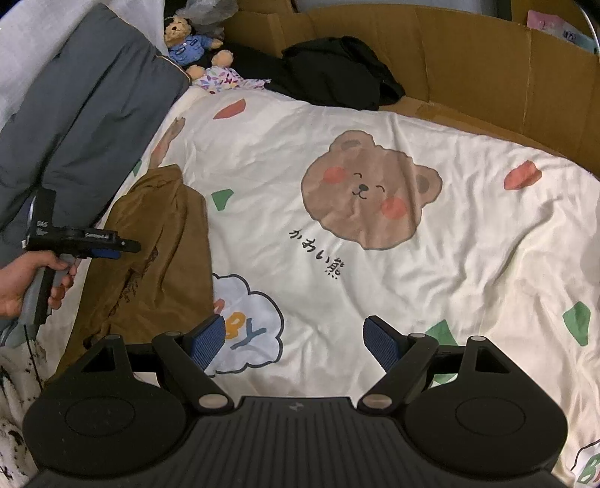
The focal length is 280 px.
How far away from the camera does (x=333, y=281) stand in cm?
33.0

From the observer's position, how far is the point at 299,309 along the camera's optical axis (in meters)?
0.327

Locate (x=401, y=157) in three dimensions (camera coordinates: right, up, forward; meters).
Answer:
(0.156, 0.148, 0.389)

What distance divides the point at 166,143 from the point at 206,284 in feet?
1.444

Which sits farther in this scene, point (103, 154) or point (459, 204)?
point (103, 154)

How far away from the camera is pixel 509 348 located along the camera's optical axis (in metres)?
0.215

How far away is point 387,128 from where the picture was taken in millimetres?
430

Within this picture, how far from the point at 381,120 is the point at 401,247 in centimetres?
26.4

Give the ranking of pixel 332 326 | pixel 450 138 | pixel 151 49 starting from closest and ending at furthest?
pixel 332 326
pixel 450 138
pixel 151 49

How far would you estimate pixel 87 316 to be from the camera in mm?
428

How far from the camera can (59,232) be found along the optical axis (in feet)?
0.885

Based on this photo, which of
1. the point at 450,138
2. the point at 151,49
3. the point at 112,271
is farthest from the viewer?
the point at 151,49

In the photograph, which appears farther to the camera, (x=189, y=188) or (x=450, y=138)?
(x=189, y=188)

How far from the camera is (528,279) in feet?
0.787

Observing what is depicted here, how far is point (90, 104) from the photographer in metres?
0.471

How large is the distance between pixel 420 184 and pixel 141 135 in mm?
657

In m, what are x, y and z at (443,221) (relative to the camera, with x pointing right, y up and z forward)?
(0.182, 0.041, 0.317)

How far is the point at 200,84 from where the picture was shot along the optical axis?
2.125 ft

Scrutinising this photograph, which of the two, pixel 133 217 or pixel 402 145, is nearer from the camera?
pixel 402 145

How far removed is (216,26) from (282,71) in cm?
34.4

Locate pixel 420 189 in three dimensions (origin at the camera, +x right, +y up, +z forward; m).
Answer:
(0.166, 0.088, 0.350)

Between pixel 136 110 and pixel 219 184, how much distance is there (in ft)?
1.137

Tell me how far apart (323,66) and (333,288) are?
0.459 meters
